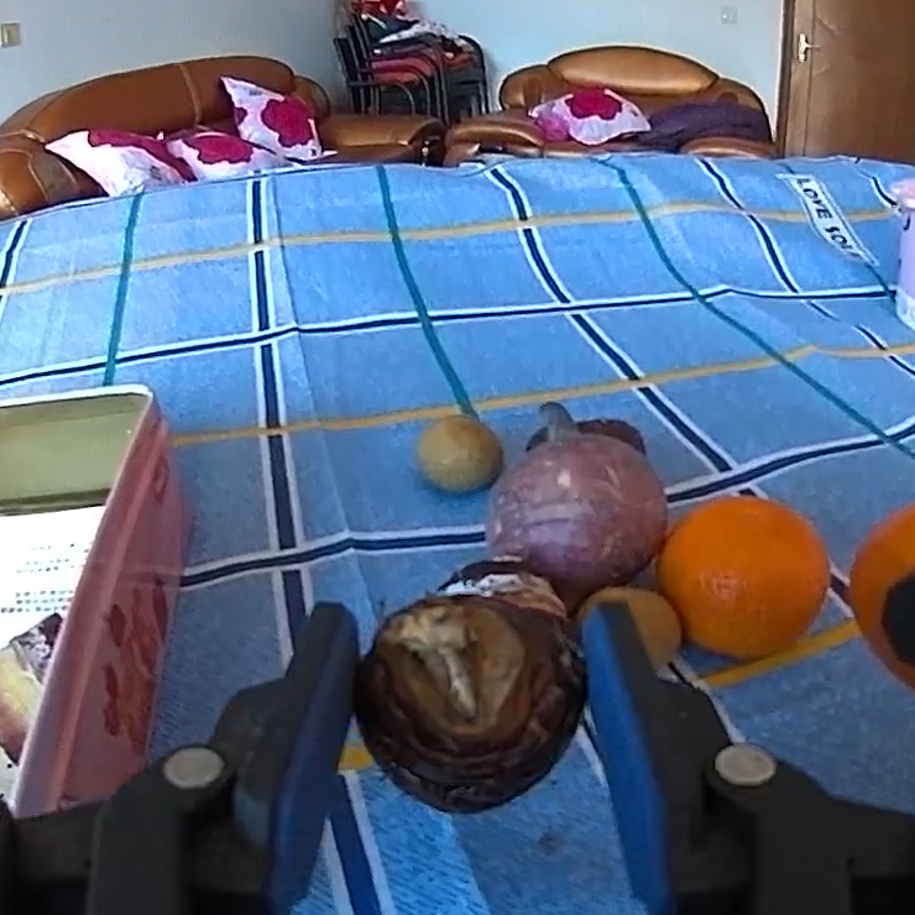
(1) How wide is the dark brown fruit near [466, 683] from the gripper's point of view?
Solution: That'd be about 1.4 in.
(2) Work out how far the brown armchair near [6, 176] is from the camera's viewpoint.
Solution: 76.3 in from the camera.
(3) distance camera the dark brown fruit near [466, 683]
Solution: Estimated at 4.3 in.
